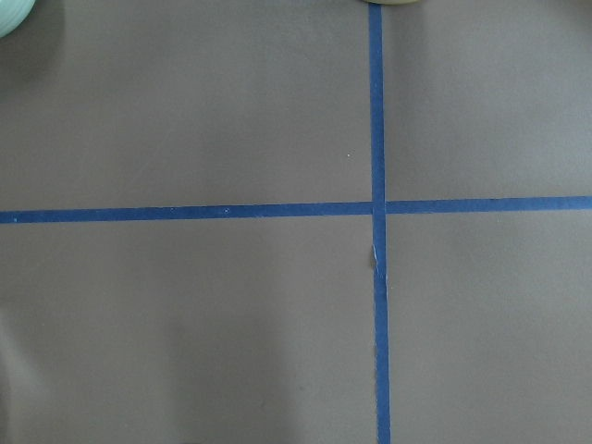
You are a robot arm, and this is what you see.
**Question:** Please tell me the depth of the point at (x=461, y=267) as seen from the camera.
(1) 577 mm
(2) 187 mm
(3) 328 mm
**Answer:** 3

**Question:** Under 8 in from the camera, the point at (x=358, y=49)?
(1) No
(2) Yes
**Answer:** 1

